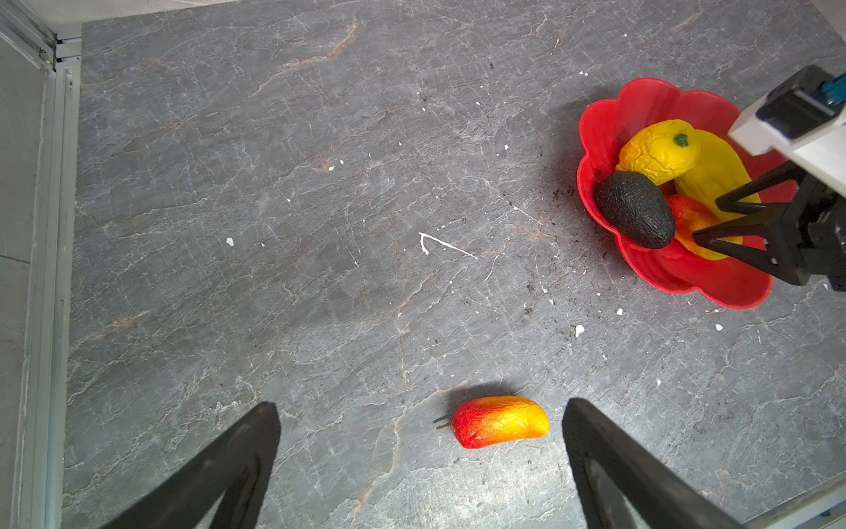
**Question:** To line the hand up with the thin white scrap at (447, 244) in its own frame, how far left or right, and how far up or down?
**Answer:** Move the gripper 3.1 cm to the right and 5.1 cm down.

